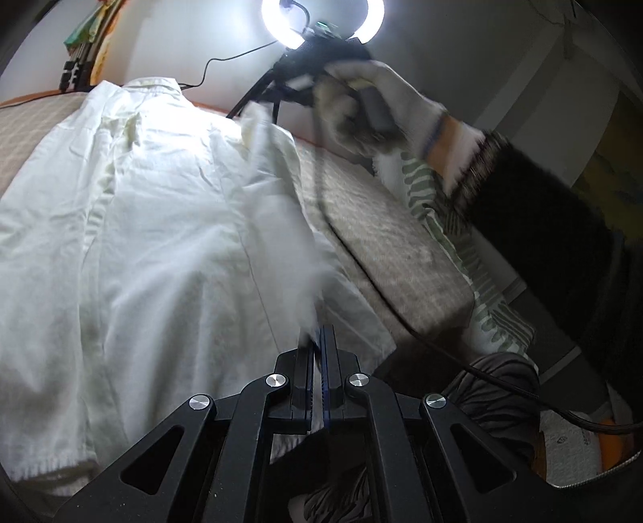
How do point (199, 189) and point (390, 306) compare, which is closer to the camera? point (199, 189)
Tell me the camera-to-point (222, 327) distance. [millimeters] 140 millimeters
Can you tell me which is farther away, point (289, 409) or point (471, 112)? point (471, 112)
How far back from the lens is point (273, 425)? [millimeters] 67 millimeters
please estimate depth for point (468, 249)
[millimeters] 1011 millimeters
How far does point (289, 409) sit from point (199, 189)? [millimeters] 219 millimeters
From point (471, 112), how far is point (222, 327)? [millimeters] 1444 millimeters
